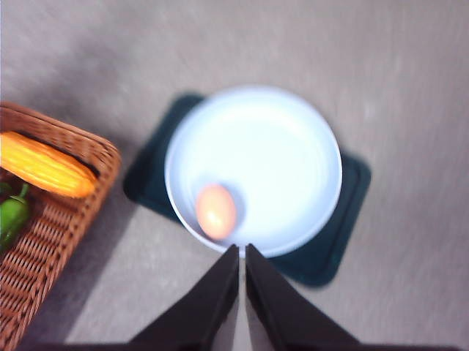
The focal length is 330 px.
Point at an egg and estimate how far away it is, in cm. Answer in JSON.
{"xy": [215, 208], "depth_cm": 34.5}
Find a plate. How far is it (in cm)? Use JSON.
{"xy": [254, 140], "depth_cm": 40.9}
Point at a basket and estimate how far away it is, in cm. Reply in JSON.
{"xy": [31, 266], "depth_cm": 36.3}
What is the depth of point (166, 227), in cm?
38.5
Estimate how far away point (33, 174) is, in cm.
36.1
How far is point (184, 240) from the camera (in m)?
0.378
